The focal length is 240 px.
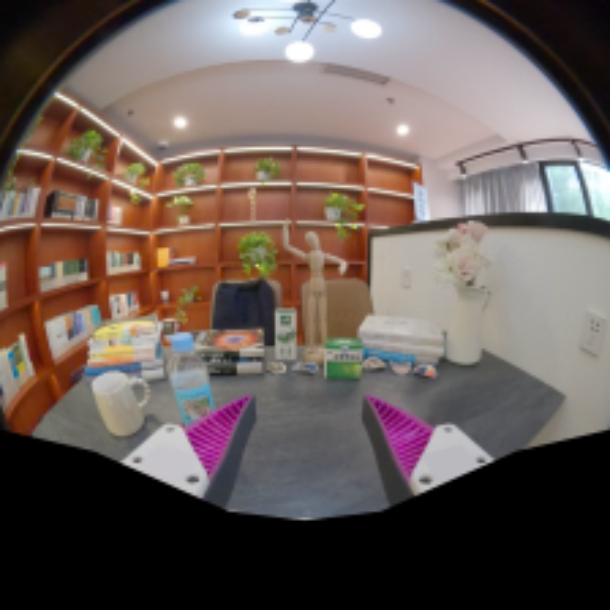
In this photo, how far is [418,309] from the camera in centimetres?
99.2

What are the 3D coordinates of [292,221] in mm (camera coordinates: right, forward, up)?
(-141, 2333, 835)

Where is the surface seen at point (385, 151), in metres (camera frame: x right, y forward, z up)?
(0.909, 2.217, 1.760)

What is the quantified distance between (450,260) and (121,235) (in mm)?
2593

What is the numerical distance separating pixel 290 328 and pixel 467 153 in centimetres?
275.5

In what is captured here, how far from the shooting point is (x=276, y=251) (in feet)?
7.513

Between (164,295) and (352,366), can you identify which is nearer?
(352,366)

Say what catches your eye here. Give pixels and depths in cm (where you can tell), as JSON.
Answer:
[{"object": "white mug", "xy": [118, 404], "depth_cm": 25.3}, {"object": "wooden mannequin", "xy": [317, 279], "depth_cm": 57.0}, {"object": "white tissue box", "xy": [401, 347], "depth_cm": 56.3}, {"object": "clear plastic water bottle", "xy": [191, 382]}]

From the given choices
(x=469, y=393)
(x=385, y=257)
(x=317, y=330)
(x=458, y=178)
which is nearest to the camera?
(x=469, y=393)

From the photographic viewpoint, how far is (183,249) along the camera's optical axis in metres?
2.354

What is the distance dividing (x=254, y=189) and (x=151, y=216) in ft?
3.852

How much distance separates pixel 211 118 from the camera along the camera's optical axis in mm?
1554

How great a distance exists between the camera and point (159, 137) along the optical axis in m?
1.605

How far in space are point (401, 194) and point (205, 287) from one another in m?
2.487

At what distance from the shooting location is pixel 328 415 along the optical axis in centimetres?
38.4

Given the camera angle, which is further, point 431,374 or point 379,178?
point 379,178

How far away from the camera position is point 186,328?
2.449 metres

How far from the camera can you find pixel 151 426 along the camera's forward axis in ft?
0.987
